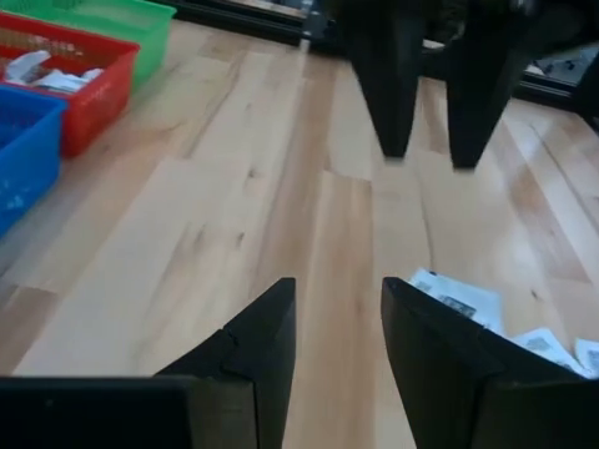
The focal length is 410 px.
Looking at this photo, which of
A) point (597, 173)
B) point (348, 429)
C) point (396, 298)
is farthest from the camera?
point (597, 173)

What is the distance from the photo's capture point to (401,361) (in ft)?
0.30

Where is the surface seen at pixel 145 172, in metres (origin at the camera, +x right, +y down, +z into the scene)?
(-0.119, -0.040, 0.313)

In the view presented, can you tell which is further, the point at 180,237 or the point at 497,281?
the point at 497,281

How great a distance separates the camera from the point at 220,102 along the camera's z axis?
0.41 m

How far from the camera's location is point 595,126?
1.826 ft

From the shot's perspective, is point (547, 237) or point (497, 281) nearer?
point (497, 281)

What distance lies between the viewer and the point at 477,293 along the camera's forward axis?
27.7cm

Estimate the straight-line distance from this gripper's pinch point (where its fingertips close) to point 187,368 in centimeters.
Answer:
5.7

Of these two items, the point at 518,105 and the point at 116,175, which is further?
the point at 518,105

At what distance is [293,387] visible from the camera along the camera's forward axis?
20.8 cm

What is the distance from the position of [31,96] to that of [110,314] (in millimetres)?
153

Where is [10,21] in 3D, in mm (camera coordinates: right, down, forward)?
(-245, -172, 345)

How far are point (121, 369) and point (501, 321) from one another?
0.23 metres

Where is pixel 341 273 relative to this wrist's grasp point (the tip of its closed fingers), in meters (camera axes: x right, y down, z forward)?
(0.017, 0.013, 0.162)

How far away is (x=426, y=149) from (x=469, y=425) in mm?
390

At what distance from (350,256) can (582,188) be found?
0.990 ft

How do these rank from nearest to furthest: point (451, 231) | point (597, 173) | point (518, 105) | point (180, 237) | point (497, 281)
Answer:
point (180, 237) → point (497, 281) → point (451, 231) → point (597, 173) → point (518, 105)

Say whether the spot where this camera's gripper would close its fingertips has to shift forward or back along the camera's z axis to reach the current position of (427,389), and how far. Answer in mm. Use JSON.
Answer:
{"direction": "back", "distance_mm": 33}

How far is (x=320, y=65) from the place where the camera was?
0.54 meters

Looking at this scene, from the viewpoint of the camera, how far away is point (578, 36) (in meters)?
0.19

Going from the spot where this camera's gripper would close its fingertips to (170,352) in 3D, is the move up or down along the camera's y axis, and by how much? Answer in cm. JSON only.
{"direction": "down", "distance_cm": 4.6}

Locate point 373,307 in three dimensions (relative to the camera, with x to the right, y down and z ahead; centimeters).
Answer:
(4.7, 5.3, 25.5)

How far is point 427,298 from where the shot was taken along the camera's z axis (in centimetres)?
9.0

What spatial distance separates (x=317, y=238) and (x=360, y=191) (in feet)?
0.25

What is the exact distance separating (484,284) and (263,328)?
0.840ft

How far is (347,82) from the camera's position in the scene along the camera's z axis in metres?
0.51
